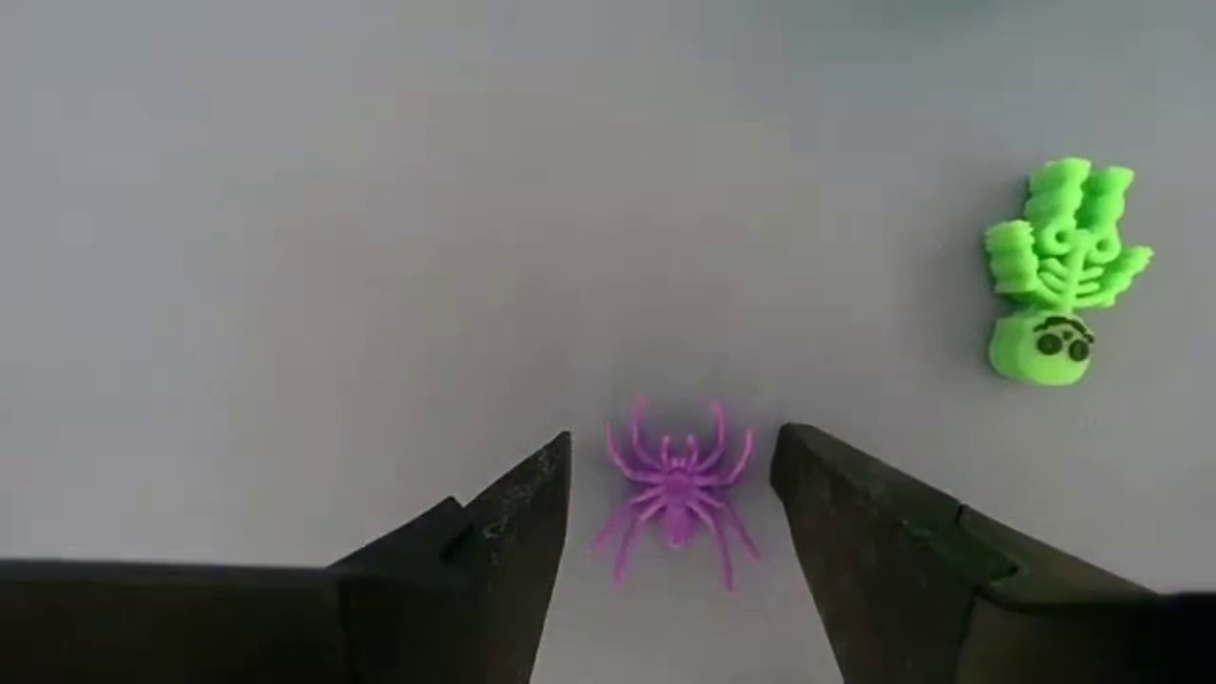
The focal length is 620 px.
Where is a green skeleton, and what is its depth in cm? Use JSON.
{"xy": [1061, 263], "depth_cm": 8.5}
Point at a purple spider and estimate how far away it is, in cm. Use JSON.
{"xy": [686, 481], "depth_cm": 9.8}
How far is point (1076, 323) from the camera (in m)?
0.084
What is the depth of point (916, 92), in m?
0.092
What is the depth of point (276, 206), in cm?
10.0
